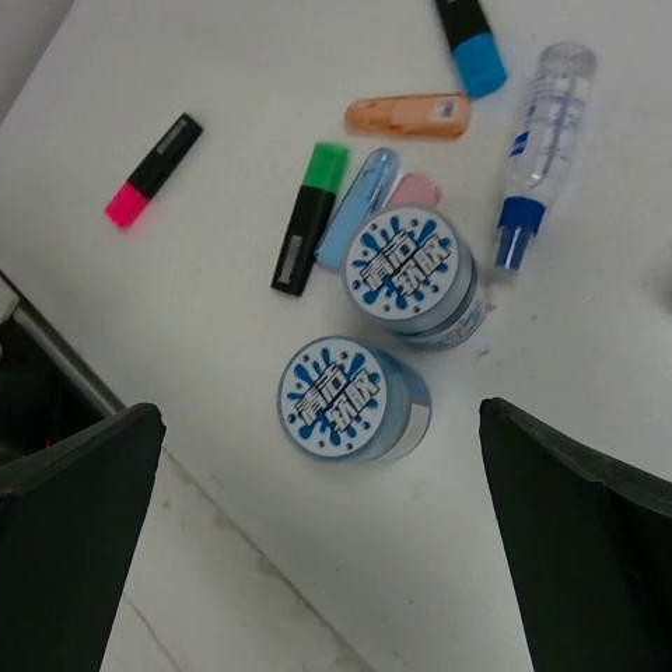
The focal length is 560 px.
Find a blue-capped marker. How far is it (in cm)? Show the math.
Pixel: (468, 31)
Opposite edges: (450, 51), (492, 35)
Size in the image = sqrt((492 - 450)**2 + (51 - 35)**2) = 45 px
Physical size ~ 2.6 cm
Depth = focal length * physical size / size in the image = 560 * 2.6 / 45 = 32.4 cm
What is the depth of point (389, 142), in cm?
36.6
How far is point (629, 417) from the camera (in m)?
0.279
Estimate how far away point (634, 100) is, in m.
0.306
